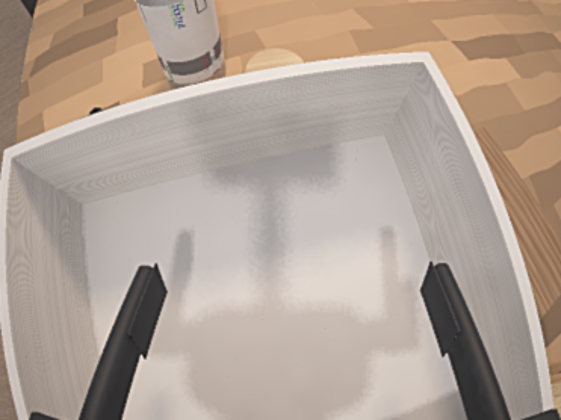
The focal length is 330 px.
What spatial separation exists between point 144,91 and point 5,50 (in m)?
2.256

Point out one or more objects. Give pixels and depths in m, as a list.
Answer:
- bin [271,305]: 0.175 m

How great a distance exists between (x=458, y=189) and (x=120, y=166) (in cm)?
17.2

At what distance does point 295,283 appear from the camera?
179mm

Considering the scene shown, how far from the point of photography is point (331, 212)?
19.1cm

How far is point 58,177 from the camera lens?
6.07 inches

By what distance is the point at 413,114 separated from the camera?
0.537 ft

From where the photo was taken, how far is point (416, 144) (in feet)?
0.555

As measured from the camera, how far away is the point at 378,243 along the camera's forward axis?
0.609ft

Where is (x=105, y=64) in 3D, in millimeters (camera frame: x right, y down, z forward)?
(-148, -122, 234)

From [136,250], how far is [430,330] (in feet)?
0.583

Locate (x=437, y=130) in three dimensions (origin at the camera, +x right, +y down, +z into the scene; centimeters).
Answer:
(7.6, -3.9, 14.5)

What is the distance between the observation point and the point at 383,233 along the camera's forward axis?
18.7 centimetres

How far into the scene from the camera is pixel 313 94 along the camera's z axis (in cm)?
15.0
